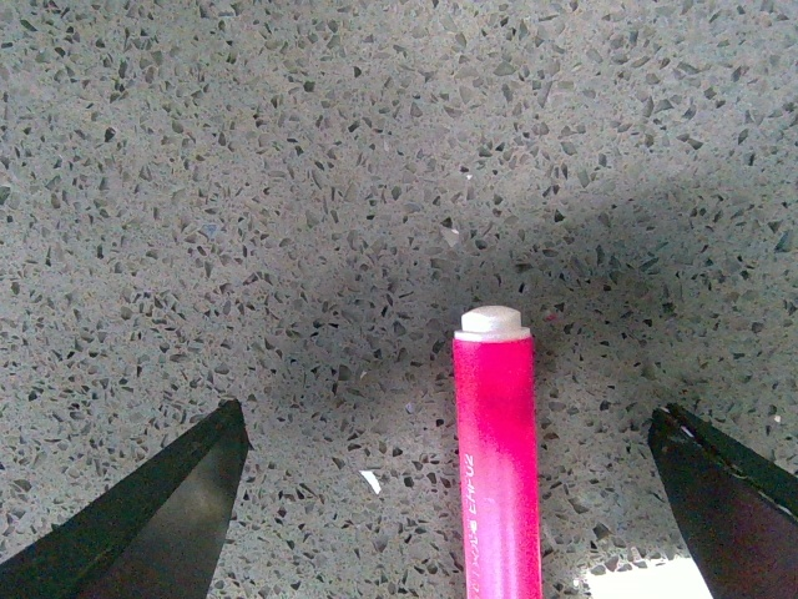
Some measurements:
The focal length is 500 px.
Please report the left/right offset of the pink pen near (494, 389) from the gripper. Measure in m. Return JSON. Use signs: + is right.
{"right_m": 0.010}

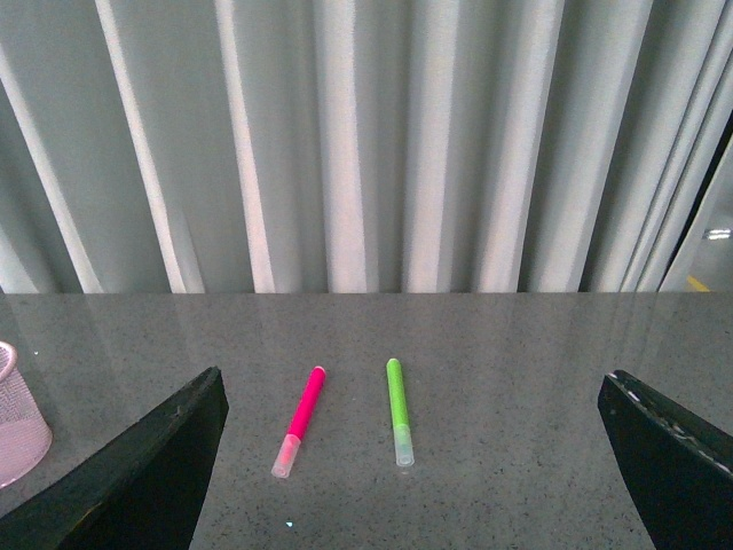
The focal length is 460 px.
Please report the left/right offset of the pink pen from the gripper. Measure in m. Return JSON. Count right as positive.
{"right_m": -0.077}

